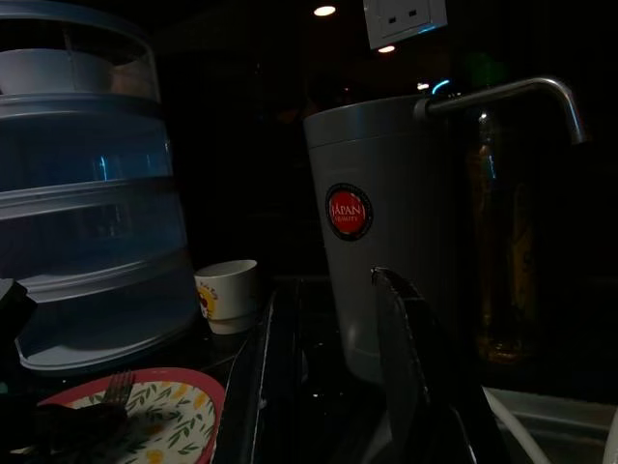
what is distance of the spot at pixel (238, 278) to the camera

I'd say 48.4 cm.

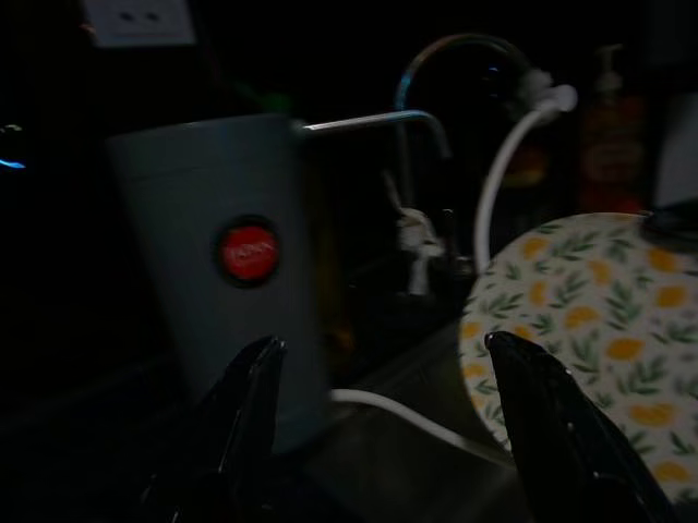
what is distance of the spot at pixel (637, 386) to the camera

I'd say 27.3 cm.

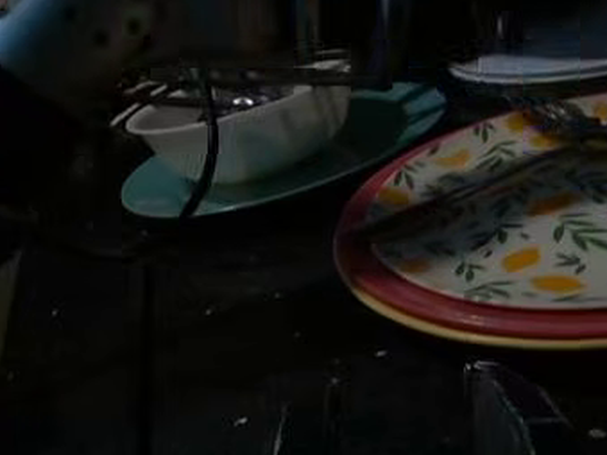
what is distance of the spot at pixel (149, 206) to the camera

I'd say 43.5 cm.

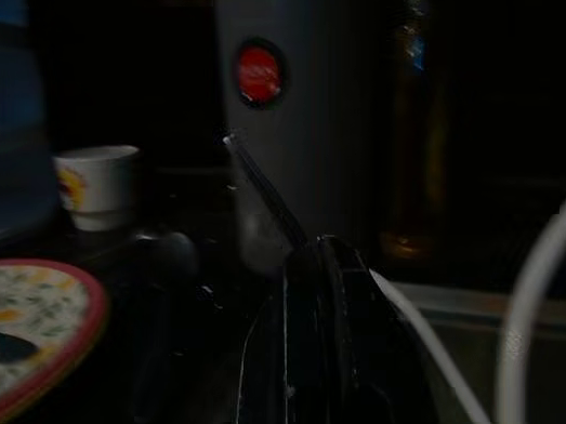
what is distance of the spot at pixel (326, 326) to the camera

I'd say 7.5 cm.

